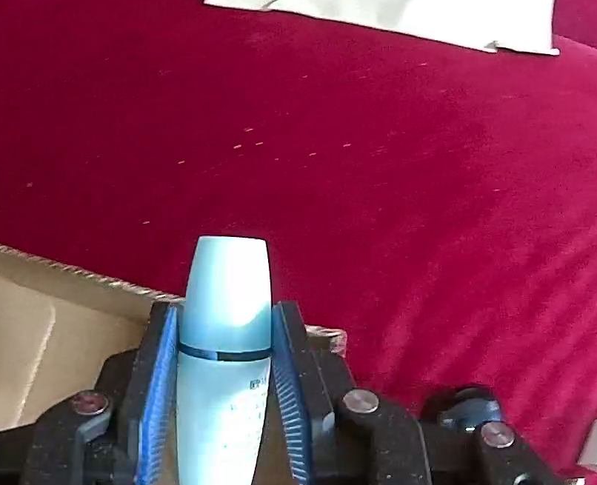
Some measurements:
farther of pixel (443, 87) and pixel (89, 375)	pixel (443, 87)
lens-to-pixel (196, 189) distance (inches)	10.4
viewer distance to pixel (581, 444) (inches)	8.6
estimated 3D distance, pixel (220, 48) to pixel (321, 104) (inches)	3.6
